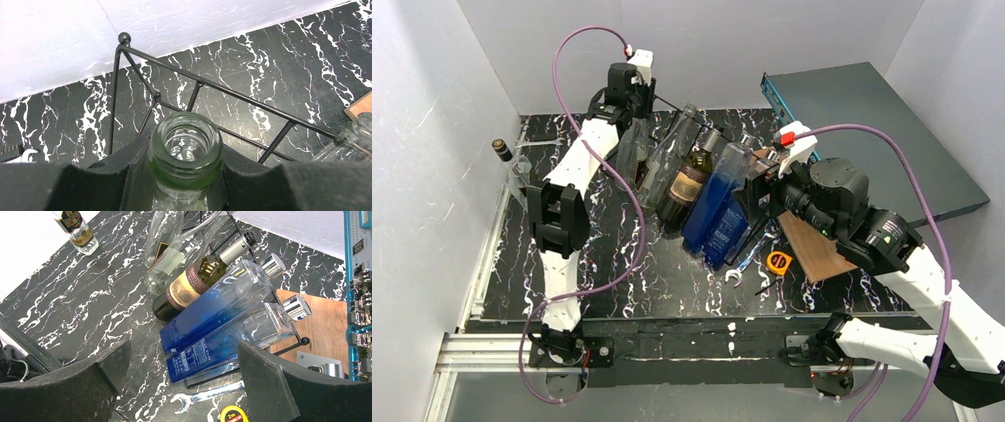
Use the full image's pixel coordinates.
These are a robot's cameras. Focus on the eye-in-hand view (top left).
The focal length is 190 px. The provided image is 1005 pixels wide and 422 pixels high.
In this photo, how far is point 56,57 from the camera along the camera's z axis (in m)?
0.314

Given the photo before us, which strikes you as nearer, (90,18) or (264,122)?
(90,18)

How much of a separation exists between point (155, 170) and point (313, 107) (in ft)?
1.176

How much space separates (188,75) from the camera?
0.548ft

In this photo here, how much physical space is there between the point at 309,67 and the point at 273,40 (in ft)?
0.286

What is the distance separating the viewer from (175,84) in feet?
1.239

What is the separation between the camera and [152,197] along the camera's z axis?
110 mm

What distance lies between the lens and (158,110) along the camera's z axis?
367 mm

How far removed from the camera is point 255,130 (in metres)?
0.347

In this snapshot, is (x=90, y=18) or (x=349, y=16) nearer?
(x=90, y=18)

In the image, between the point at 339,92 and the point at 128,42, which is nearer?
the point at 128,42

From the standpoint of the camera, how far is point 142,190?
0.275 feet

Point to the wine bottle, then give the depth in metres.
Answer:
(186, 147), 0.121 metres

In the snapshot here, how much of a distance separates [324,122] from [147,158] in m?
0.371

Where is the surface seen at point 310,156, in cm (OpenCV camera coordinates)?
(22.5, 8.7, 33.0)

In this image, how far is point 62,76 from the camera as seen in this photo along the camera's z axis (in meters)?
0.367

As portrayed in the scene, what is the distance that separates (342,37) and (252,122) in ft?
0.844

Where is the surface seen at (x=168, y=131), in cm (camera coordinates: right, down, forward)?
(-0.8, 1.4, 11.7)
